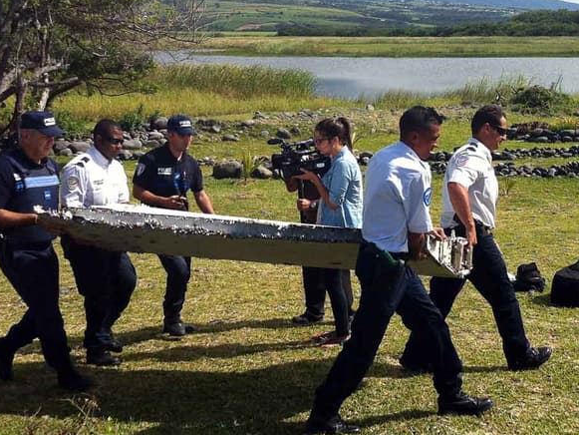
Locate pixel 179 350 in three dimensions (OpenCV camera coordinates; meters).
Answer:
(-0.94, 1.14, 6.62)

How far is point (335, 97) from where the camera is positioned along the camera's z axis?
34.5 m

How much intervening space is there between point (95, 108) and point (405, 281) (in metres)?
23.2

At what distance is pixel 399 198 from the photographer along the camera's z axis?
176 inches

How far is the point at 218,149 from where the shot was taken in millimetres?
21251

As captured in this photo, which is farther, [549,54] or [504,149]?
[549,54]

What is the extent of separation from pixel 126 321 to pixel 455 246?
152 inches

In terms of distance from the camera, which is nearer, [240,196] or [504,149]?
[240,196]

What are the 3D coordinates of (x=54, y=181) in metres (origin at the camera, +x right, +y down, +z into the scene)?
(-1.63, -0.25, 5.38)

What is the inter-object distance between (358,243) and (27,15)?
1489 cm

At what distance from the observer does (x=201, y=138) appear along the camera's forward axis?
73.6 feet

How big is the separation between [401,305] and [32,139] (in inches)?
106

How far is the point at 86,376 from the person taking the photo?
5864 millimetres

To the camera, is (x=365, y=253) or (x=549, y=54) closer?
(x=365, y=253)

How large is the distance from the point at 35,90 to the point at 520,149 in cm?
1253

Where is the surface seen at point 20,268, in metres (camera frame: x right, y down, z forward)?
(-1.78, 0.34, 5.16)

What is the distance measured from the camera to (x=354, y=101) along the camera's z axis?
32.4 metres

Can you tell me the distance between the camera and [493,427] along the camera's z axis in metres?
4.85

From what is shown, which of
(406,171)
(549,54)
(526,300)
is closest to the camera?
(406,171)

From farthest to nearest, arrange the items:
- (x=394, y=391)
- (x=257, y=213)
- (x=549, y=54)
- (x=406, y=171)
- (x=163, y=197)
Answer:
(x=549, y=54) → (x=257, y=213) → (x=163, y=197) → (x=394, y=391) → (x=406, y=171)

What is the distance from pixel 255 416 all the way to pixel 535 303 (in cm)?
384

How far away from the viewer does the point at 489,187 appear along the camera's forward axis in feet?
18.3

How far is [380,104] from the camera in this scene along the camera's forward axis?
31091 millimetres
